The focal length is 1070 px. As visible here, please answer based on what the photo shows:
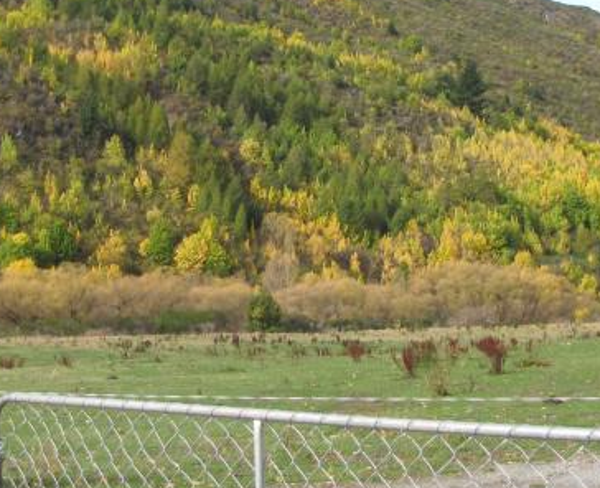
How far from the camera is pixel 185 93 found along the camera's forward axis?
76.7 meters

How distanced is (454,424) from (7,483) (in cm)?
403

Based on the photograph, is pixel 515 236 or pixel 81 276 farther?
pixel 515 236

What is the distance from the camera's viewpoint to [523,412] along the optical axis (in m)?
13.3

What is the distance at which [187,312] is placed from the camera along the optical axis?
44980 mm

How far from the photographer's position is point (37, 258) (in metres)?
54.9

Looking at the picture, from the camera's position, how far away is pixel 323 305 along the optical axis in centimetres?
4847

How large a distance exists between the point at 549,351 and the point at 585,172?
56505 millimetres

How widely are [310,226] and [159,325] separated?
24437 millimetres

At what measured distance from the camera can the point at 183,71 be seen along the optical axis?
78936 millimetres

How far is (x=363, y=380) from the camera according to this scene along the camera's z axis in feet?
64.7

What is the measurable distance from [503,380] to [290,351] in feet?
37.0

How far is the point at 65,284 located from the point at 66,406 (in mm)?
42787

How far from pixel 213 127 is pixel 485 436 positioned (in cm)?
7126

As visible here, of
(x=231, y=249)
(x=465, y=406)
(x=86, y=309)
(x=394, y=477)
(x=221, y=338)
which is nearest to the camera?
(x=394, y=477)

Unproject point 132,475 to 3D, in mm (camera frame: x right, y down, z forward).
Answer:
(-1461, 2021, 9332)

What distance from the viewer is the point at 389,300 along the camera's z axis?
161 feet

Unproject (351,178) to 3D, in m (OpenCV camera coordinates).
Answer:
(3.37, -4.24, 69.53)

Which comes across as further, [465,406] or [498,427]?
[465,406]

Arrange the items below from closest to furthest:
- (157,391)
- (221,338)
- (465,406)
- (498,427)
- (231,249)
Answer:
(498,427), (465,406), (157,391), (221,338), (231,249)

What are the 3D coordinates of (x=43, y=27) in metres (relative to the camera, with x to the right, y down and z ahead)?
(-18.98, -16.05, 77.99)

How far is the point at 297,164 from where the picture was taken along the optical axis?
7167 centimetres
